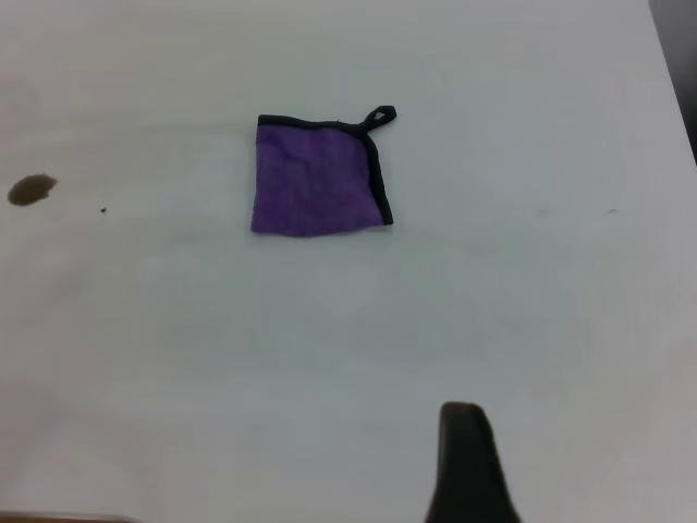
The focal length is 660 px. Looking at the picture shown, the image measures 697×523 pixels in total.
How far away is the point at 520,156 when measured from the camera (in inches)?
23.39

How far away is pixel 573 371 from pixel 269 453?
0.232 m

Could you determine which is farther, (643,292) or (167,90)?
(167,90)

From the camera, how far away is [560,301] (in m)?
0.525

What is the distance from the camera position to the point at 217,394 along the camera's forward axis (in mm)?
484

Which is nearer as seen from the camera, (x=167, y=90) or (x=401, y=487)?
(x=401, y=487)

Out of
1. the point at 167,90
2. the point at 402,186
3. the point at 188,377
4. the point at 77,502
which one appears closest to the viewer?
the point at 77,502

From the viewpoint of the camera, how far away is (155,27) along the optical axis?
66.4 centimetres

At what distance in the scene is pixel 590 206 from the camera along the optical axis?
0.569 m

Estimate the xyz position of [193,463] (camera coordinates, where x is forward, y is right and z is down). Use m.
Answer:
(0.461, -0.103, 0.136)

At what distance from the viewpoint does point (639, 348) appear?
1.664 feet

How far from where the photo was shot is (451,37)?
2.179 feet

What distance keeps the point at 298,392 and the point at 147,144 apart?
0.269 m

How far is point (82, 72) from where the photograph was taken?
63.4 cm

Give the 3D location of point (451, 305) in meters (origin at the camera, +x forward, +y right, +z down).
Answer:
(0.522, 0.086, 0.030)

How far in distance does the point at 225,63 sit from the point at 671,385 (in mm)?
478

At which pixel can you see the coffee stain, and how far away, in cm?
(31, 190), 56.8 cm

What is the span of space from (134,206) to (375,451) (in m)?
0.285
